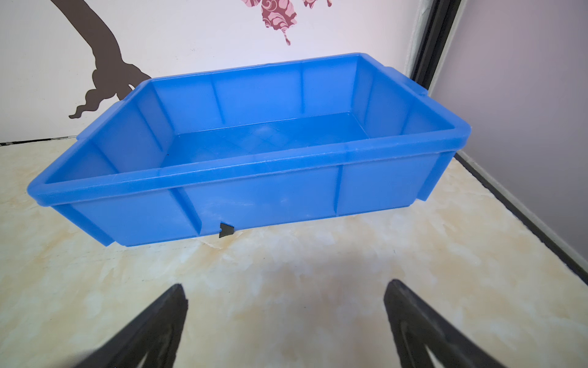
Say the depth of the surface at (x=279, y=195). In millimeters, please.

196 millimeters

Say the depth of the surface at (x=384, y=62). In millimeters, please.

434 millimeters

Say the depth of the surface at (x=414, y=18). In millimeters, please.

391 millimeters

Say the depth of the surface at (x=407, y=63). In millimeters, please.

432 millimeters

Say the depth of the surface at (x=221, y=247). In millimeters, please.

221 millimeters

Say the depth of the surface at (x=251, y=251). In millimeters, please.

216 millimeters

